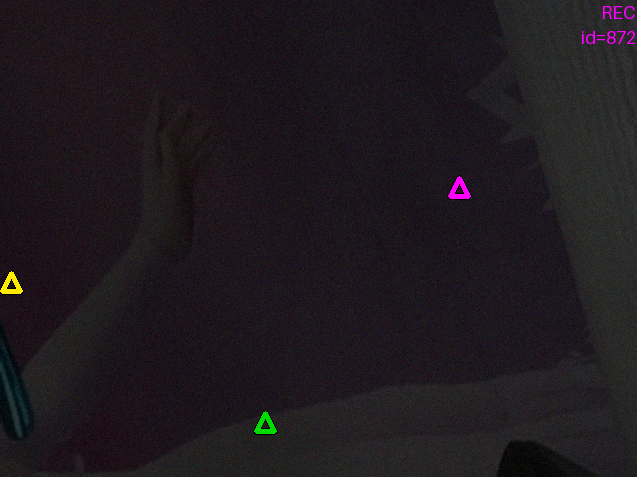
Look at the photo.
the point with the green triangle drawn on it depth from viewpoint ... 11.4 inches.
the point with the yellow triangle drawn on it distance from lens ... 11.1 inches.
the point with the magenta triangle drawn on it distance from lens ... 10.2 inches.
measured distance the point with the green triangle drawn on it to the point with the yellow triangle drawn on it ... 3.5 inches.
